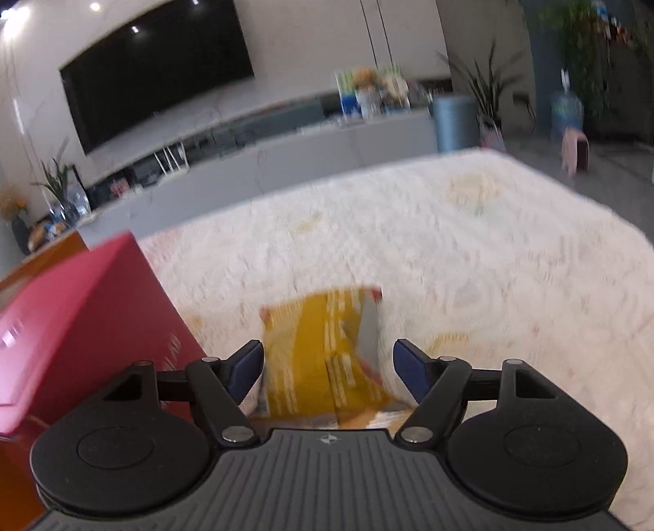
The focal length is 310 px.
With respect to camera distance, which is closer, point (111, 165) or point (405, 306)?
point (405, 306)

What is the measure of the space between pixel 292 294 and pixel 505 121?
2.23 metres

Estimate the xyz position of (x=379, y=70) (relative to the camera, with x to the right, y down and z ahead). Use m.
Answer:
(0.304, -1.174, 1.460)

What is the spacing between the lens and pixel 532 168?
1.30 metres

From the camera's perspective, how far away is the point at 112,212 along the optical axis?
150.1cm

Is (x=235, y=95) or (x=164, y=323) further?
(x=235, y=95)

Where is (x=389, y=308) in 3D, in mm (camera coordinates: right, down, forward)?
(45, 25, 218)

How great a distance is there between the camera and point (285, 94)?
4.959 feet

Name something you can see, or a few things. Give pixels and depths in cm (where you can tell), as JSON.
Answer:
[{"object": "yellow snack packet", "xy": [322, 351]}, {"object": "red box", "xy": [82, 326], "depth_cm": 8.2}, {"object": "lace tablecloth", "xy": [449, 253]}]

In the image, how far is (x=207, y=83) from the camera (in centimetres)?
132.3

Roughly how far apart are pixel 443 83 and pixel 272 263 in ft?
6.16

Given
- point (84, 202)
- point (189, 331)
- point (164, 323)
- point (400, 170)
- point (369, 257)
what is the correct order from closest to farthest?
point (164, 323) < point (189, 331) < point (369, 257) < point (400, 170) < point (84, 202)

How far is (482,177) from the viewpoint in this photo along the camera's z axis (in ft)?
1.17

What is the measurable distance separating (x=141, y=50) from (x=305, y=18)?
0.94 metres

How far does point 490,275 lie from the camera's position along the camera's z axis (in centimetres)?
21.5

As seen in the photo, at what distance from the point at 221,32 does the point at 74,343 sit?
1.75 m

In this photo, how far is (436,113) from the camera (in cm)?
132.1

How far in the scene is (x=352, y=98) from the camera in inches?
60.49
